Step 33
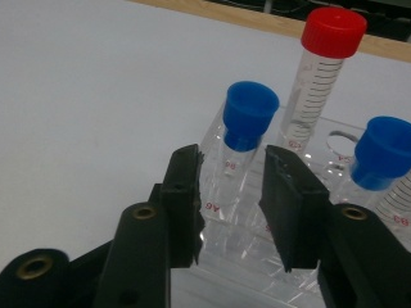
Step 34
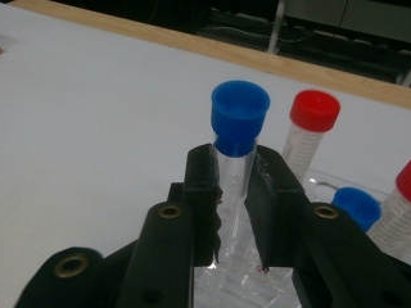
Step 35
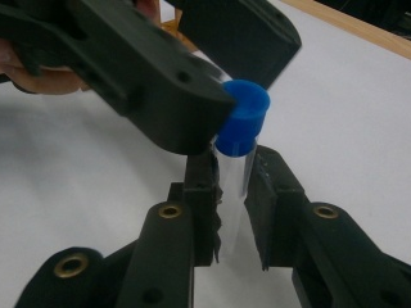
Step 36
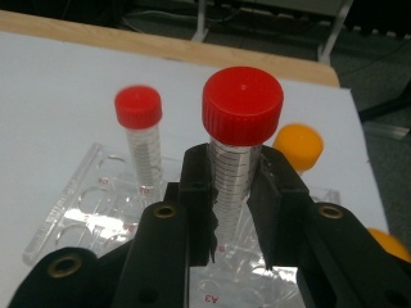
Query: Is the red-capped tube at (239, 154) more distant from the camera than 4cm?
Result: yes
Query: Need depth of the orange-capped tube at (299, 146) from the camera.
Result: 12.2cm
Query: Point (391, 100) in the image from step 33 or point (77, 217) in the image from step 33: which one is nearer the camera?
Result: point (77, 217) in the image from step 33
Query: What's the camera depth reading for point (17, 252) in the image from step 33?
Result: 16.7cm
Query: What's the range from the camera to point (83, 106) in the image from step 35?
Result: 29.4cm
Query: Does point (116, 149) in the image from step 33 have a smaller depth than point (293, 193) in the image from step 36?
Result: no
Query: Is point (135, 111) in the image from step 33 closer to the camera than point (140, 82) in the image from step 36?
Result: yes
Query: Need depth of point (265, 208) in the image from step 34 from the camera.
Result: 7.9cm
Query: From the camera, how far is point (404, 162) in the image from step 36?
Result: 115.3cm
